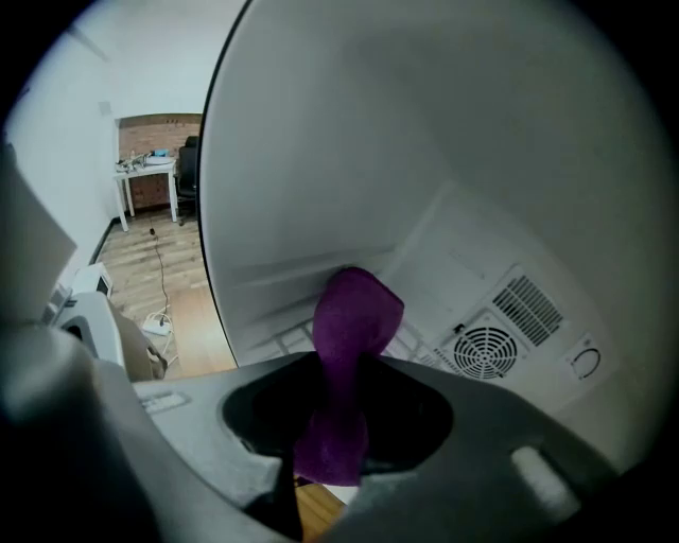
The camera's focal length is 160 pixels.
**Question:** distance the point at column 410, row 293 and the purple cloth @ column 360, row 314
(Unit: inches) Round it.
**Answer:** Close to 5 in.

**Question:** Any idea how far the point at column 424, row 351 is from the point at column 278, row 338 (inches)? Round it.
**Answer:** Just about 8 in.

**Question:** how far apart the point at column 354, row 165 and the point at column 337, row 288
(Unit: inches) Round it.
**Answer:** 3 in or so.

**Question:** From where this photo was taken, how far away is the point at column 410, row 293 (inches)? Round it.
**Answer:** Its depth is about 8 in.

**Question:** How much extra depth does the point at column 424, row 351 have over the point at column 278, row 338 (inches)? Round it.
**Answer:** by 2 in

